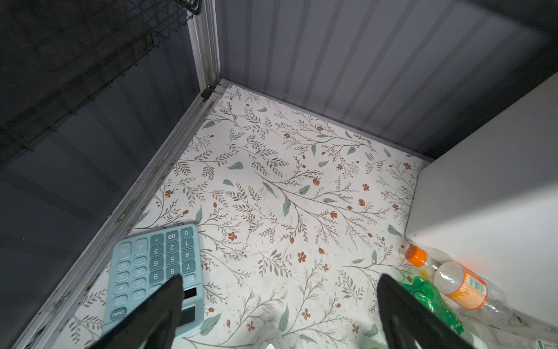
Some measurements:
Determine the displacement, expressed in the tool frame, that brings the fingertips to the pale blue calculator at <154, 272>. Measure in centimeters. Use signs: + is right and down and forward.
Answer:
(-17.6, 15.4, 13.2)
